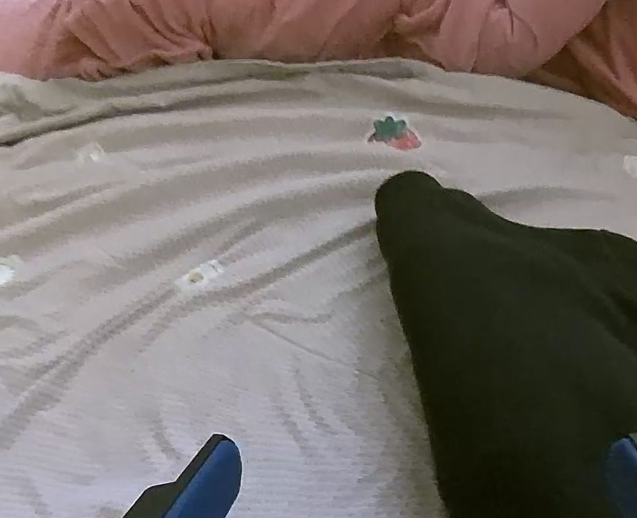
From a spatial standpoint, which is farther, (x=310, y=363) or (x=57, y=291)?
(x=57, y=291)

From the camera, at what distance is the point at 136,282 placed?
0.299 m

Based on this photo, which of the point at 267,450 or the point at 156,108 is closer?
the point at 267,450

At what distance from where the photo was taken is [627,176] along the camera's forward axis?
1.372ft

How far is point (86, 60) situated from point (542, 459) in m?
0.595

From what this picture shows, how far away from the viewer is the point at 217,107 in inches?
18.63

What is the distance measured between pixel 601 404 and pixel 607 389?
1.0 centimetres

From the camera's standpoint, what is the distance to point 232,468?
105mm

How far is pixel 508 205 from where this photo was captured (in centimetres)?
36.1

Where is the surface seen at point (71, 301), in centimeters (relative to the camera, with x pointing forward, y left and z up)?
(28.5, 17.5, -2.3)

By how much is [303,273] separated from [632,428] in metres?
0.220

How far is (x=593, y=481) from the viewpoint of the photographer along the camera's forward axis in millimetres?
132

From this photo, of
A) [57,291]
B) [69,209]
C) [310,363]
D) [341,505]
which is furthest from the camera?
[69,209]

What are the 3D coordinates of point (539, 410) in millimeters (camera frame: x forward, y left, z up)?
(156, -85, -59)

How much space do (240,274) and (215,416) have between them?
105 mm

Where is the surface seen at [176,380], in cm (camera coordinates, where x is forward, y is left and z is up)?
(24.6, 8.4, -6.6)

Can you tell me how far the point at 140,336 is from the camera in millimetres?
269

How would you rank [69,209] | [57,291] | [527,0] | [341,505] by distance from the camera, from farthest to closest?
[527,0]
[69,209]
[57,291]
[341,505]

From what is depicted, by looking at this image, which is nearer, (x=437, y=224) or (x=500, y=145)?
(x=437, y=224)

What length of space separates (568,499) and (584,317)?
10.1cm

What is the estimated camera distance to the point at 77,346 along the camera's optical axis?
0.259m

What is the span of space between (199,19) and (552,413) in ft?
1.669

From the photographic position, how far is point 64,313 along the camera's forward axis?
0.907 feet
